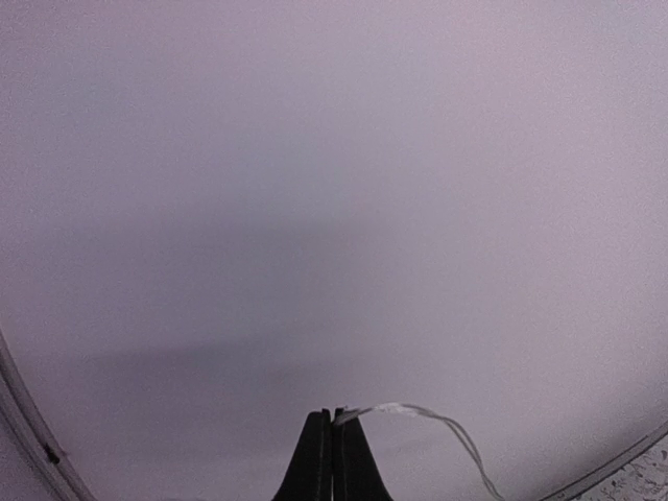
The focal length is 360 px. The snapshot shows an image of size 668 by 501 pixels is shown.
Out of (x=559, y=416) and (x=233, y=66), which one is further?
(x=559, y=416)

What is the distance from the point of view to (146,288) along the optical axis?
0.220 metres

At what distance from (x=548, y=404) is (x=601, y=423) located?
17.1 centimetres

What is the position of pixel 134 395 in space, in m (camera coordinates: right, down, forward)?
(-0.159, 0.121, 0.241)

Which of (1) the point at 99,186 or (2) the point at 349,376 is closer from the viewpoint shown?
(1) the point at 99,186

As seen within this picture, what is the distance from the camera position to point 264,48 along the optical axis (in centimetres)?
19.1

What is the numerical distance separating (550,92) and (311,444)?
284 mm

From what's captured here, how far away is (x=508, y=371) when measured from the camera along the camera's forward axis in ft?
0.954

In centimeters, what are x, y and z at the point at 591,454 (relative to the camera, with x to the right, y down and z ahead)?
(41.0, 32.9, 38.8)

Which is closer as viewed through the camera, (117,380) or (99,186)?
(99,186)

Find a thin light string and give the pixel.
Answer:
(418, 411)

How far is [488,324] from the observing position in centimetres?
27.0

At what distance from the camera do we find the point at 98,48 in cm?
17.1

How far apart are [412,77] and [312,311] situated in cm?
17.0

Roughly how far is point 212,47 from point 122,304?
0.182 m

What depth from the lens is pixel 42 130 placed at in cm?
17.8

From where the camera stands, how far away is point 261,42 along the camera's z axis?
0.620 feet

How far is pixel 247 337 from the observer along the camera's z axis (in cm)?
24.1
